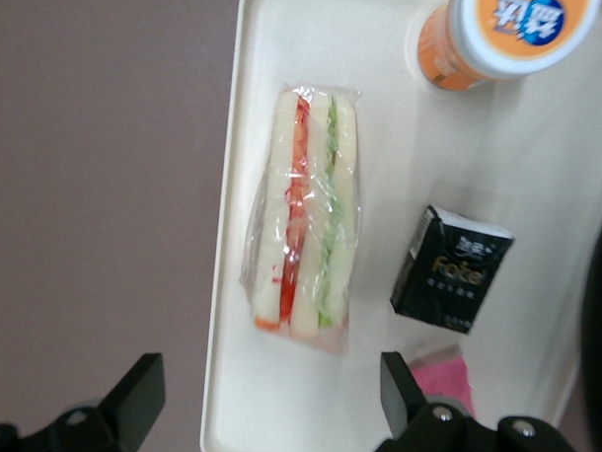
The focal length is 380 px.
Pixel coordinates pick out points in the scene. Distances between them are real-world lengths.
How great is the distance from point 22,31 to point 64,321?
207 millimetres

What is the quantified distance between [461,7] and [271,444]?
1.058 ft

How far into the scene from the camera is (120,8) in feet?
0.776

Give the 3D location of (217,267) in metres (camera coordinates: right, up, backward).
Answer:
(-0.059, -0.029, -0.267)

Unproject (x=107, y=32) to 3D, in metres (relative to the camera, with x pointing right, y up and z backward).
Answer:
(-0.124, 0.124, -0.240)

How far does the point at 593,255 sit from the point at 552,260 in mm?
27

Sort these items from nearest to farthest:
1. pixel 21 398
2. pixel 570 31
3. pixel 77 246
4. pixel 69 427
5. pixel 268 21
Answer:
pixel 69 427, pixel 570 31, pixel 268 21, pixel 77 246, pixel 21 398

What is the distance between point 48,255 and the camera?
0.919 ft

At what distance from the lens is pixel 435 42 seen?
20.0 cm

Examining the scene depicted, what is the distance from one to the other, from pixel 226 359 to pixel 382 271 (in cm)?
13.7

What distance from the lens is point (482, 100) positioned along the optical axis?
238 mm

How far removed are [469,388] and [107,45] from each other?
0.340 metres

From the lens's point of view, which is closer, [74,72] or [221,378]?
[74,72]

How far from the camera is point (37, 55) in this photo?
0.246m

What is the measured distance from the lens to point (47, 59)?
0.246 m

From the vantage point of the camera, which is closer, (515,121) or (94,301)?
(515,121)

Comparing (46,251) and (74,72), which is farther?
(46,251)

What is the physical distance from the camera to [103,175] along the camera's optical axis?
0.864ft

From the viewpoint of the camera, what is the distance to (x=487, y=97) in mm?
238

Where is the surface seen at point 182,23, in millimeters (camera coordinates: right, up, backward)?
(-75, 128, -237)

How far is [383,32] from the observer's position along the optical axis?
0.232 metres

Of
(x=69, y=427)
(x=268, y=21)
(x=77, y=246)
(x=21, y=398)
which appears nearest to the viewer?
(x=69, y=427)

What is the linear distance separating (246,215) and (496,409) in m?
0.241
